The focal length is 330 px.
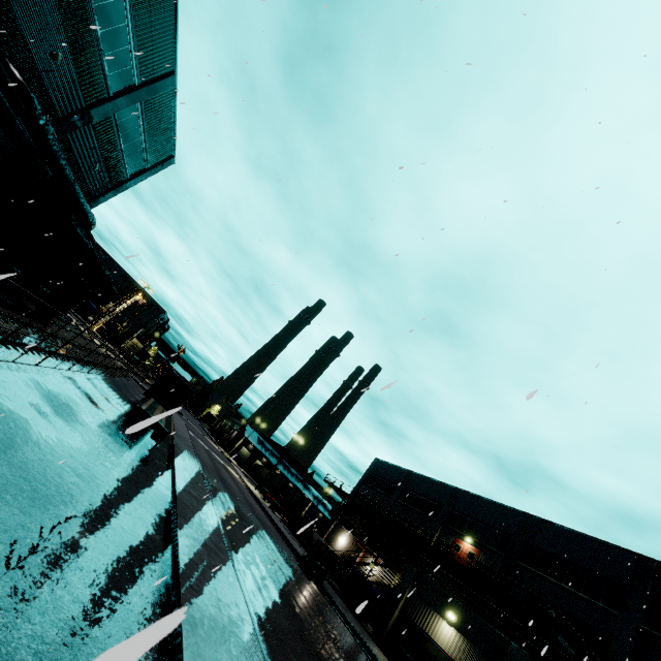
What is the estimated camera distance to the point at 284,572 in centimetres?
1833

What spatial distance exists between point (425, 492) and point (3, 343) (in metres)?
40.3

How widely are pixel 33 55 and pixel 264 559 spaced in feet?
81.9

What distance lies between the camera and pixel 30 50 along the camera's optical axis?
13.2m

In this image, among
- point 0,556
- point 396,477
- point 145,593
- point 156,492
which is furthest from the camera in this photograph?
point 396,477

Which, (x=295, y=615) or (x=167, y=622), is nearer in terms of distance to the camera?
(x=167, y=622)

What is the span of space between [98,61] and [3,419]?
1728 centimetres

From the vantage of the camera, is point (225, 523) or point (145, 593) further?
point (225, 523)

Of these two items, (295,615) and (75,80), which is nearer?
(295,615)

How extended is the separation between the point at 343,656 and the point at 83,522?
12.9 m

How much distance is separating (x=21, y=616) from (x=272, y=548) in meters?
20.2

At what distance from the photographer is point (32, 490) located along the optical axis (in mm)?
6633

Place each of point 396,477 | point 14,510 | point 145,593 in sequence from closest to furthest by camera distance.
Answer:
point 14,510 → point 145,593 → point 396,477

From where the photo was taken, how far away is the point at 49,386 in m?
12.0

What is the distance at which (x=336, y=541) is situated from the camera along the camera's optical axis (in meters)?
42.7

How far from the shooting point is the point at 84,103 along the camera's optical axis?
668 inches

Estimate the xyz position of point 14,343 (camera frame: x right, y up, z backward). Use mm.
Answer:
(-11337, -464, -11875)

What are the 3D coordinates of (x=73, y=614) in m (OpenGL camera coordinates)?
(-3.81, -4.21, -4.91)

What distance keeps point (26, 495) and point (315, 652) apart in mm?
10764

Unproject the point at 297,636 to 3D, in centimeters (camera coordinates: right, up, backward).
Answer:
(-111, -1042, -1125)

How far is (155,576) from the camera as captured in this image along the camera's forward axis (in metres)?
7.62

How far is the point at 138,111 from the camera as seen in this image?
66.2 ft

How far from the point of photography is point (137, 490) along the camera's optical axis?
37.6 ft
